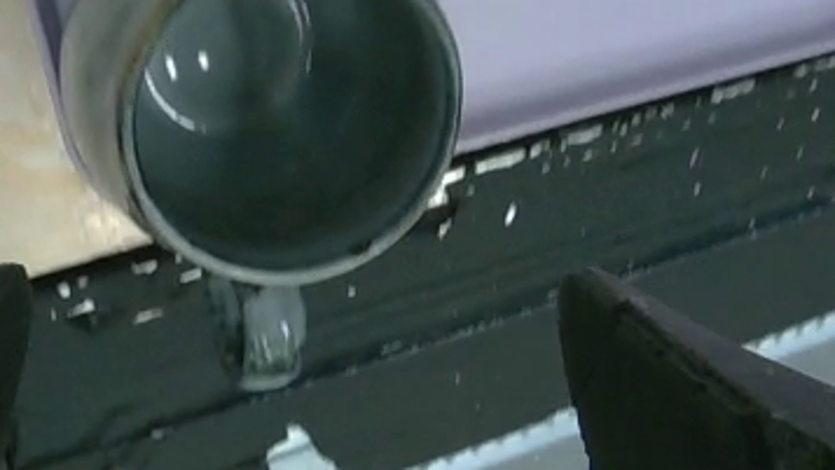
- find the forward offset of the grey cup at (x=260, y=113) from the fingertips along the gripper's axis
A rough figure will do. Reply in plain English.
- Ignoring sideways offset, the grey cup at (x=260, y=113) is ahead of the fingertips along the approach axis by 11 centimetres.
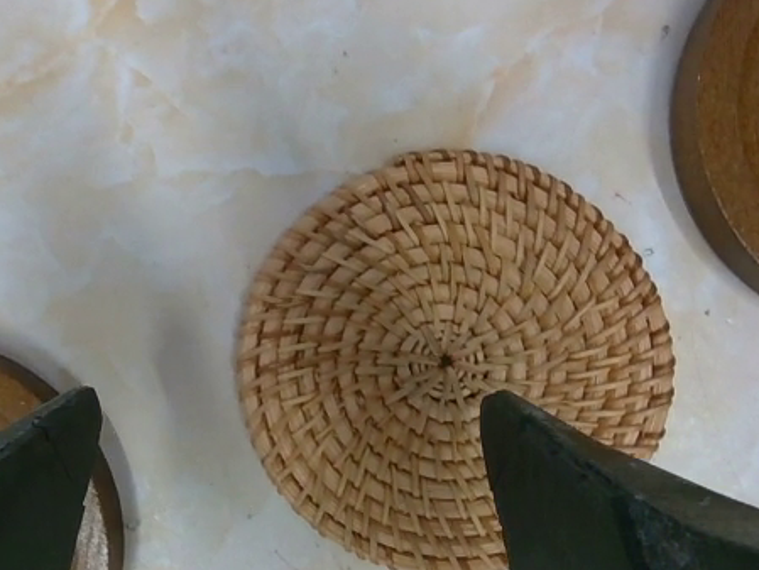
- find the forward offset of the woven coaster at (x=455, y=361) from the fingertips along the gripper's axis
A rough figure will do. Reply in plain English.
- Ignoring sideways offset, the woven coaster at (x=455, y=361) is ahead of the fingertips along the approach axis by 2 centimetres.
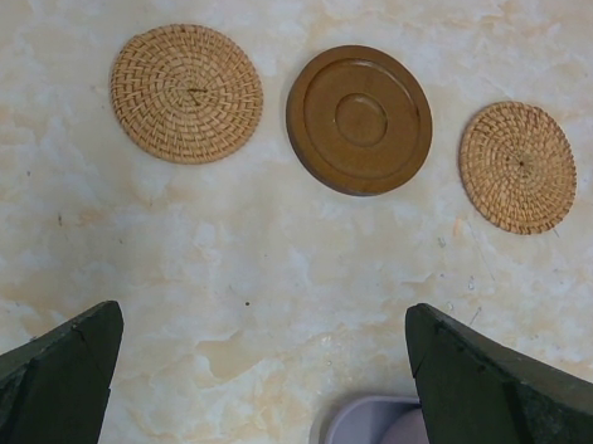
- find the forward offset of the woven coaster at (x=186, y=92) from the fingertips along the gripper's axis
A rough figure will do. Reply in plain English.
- Ignoring sideways offset, the woven coaster at (x=186, y=92) is ahead of the fingertips along the approach axis by 21 centimetres.
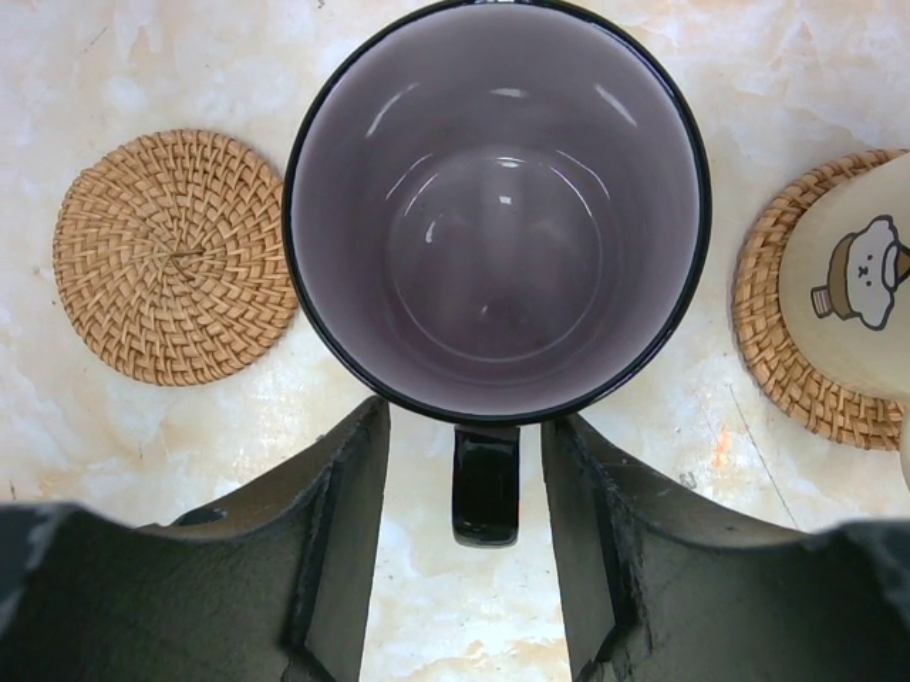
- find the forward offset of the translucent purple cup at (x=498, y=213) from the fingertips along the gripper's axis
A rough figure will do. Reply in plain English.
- Ignoring sideways offset, the translucent purple cup at (x=498, y=213) is ahead of the fingertips along the approach axis by 5 centimetres.
